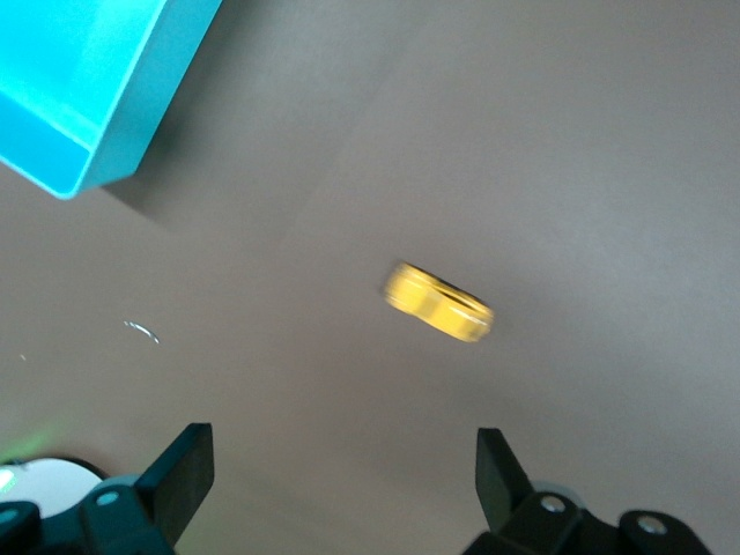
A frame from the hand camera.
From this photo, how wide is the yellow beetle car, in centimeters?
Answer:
5 centimetres
